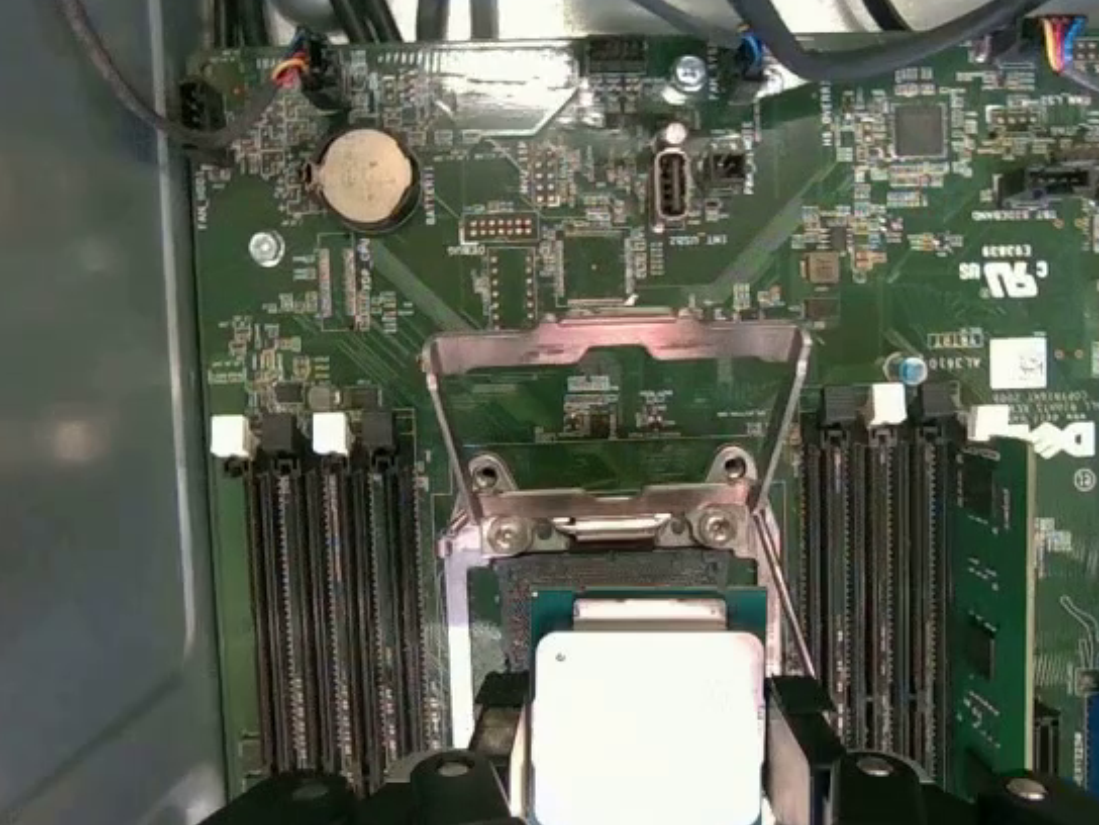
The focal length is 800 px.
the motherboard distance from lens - 0.18m
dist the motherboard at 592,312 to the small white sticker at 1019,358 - 0.10m
